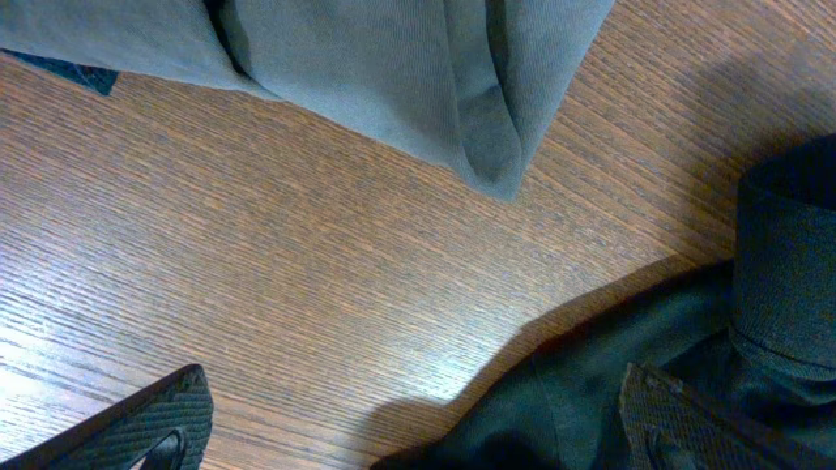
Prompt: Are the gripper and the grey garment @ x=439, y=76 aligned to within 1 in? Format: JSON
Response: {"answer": false}

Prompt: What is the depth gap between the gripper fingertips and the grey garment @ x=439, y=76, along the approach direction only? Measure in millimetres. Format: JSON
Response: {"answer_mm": 36}

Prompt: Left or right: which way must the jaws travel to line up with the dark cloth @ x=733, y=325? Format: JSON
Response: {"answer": "right"}

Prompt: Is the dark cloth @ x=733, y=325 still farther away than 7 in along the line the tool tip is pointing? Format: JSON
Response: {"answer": false}

